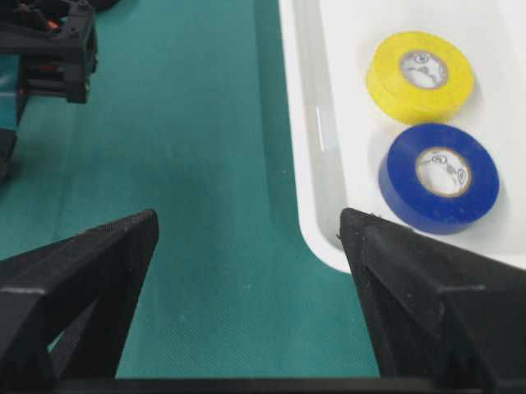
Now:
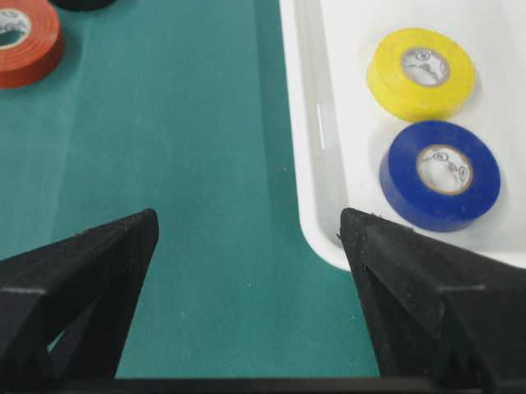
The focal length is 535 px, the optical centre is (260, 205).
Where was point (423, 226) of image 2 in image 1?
[422, 228]
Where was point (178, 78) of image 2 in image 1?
[179, 80]
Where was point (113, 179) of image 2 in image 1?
[113, 180]
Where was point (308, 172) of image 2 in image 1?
[308, 174]
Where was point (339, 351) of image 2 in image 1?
[339, 352]
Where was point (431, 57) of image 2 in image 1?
[430, 60]
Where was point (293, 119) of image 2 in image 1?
[293, 121]
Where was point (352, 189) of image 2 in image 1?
[351, 190]
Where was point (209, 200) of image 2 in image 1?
[209, 202]
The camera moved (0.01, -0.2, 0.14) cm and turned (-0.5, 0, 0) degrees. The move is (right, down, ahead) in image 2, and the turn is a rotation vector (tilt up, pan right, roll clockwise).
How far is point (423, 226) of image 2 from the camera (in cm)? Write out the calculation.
Same point in image 1: (422, 228)
Lens distortion: small
With the camera's turn undone = (422, 228) rotated by (0.5, 0, 0) degrees = (422, 223)
Shift in y = 223 - 226 = -3 px, too small to triangulate
Depth by eye ≈ 33.7 cm
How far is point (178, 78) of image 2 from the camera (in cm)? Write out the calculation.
Same point in image 1: (179, 80)
Lens distortion: small
With the camera's turn undone = (179, 80) rotated by (0.5, 0, 0) degrees = (179, 75)
Shift in y = 75 - 78 = -3 px, too small to triangulate
Depth by eye ≈ 37.4 cm
